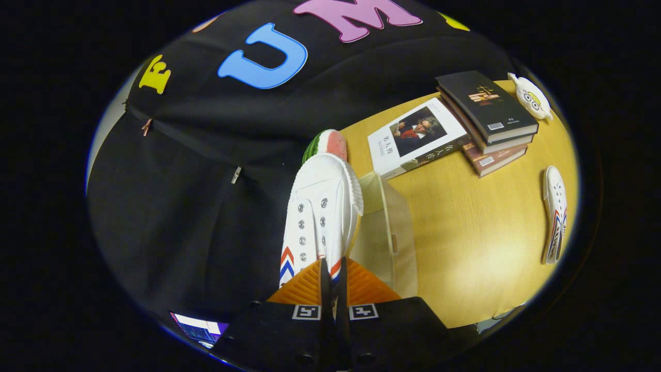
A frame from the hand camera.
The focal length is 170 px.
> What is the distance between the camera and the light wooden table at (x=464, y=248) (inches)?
10.5 inches.
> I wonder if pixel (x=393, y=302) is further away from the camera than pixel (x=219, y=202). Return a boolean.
False
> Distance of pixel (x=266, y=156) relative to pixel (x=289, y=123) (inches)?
12.2 inches.
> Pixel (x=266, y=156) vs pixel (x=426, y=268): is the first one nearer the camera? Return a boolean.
False
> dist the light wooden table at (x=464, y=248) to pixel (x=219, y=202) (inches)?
44.2 inches.
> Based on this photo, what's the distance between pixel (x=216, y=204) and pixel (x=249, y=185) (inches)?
10.9 inches.
